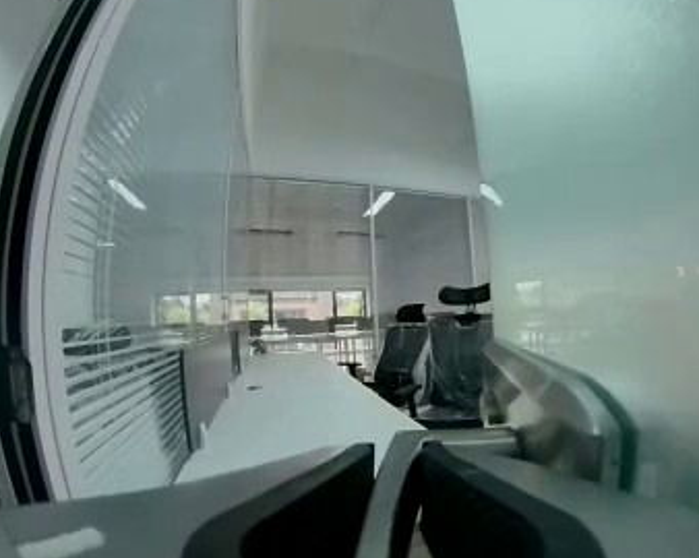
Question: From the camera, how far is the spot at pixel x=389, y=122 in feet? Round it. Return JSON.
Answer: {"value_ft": 11}

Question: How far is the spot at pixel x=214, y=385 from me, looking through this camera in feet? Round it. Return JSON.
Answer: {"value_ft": 4}

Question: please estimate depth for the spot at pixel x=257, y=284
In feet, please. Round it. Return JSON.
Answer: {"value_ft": 10}

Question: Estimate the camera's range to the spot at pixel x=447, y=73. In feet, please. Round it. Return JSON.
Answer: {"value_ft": 11}

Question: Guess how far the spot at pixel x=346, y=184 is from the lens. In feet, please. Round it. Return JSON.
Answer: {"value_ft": 11}

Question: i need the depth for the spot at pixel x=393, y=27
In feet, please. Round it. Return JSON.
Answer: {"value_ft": 9}

